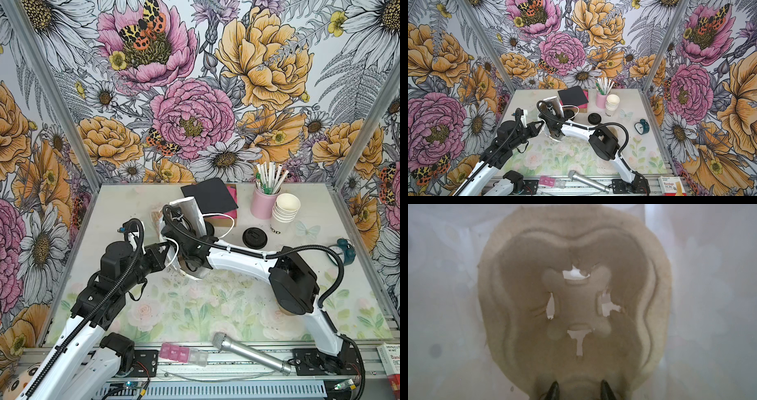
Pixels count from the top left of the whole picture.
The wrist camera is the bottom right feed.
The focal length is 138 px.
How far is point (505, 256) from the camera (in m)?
0.080
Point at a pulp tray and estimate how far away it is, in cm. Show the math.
Position in the image: (574, 243)
Edge pixels: (482, 314), (669, 314)
Apparent size = 669 - 482 = 187 px
Real size ≈ 11.0 cm
Distance = focal length * real size / apparent size = 138 * 11.0 / 187 = 8.1 cm
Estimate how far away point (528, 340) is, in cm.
10.7
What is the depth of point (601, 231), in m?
0.074
